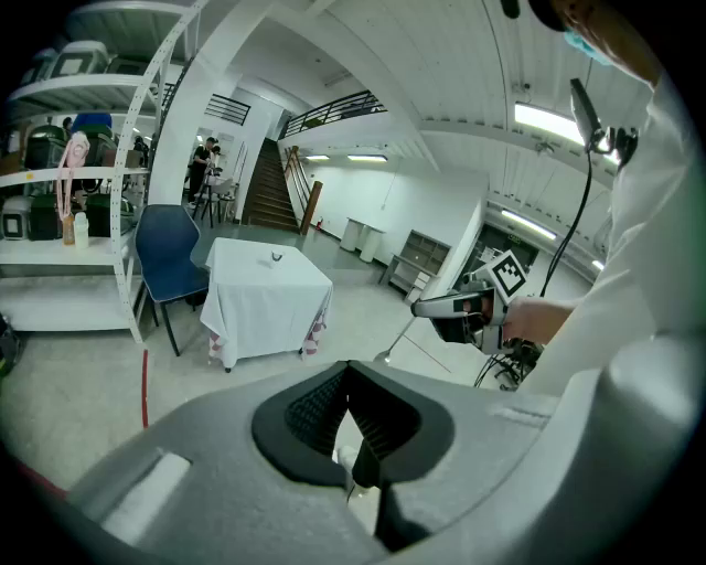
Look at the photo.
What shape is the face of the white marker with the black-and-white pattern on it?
The marker's face is square.
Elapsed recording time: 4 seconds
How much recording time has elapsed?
4 seconds
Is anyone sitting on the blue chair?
No, it's empty.
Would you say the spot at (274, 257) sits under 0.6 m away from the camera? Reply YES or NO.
NO.
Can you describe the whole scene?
This is a wide fisheye view of a large white indoor space with a pale floor, a staircase at the back and white metal shelves on the left. A blue chair stands beside a table covered with a white cloth, and a person in white on the right is holding a gripper device. Another person in dark clothes is in the background.
